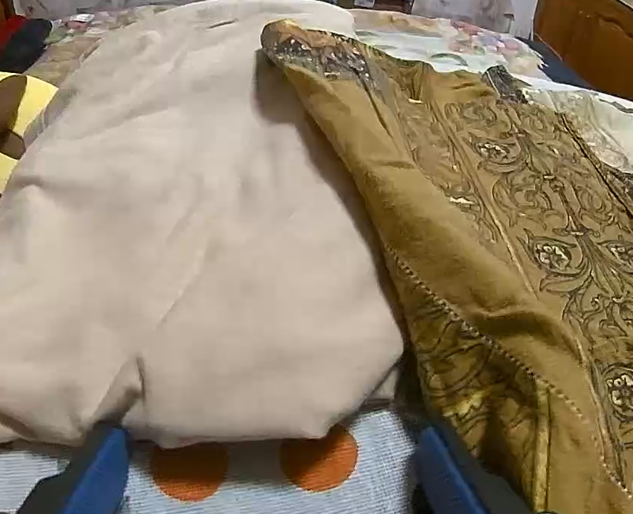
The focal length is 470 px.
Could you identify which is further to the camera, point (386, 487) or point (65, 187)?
point (65, 187)

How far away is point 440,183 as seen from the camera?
189 mm

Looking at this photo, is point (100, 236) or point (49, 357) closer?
point (49, 357)

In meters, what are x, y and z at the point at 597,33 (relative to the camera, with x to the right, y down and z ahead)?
(1.203, -0.979, 1.562)

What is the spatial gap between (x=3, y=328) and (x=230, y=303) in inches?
2.75

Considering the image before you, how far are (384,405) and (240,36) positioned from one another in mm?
197

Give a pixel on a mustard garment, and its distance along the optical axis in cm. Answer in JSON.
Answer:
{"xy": [583, 274], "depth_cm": 16.9}

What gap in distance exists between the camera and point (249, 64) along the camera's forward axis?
0.213 meters

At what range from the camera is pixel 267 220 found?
14.8 cm

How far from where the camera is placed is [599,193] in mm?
211

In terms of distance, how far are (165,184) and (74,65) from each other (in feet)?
2.836

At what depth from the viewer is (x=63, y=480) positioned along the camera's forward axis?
2.90 inches

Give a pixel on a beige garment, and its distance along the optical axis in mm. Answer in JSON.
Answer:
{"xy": [188, 229], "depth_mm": 144}

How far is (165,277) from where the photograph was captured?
0.427 feet

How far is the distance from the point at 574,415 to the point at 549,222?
12.0 cm

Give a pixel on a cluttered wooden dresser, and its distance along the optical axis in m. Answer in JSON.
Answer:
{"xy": [621, 31], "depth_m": 1.414}

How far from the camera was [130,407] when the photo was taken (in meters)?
0.105

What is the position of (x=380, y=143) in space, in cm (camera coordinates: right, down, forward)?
(2.2, -3.8, 15.3)

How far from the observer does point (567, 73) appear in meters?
1.185

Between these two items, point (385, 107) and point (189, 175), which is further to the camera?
point (385, 107)
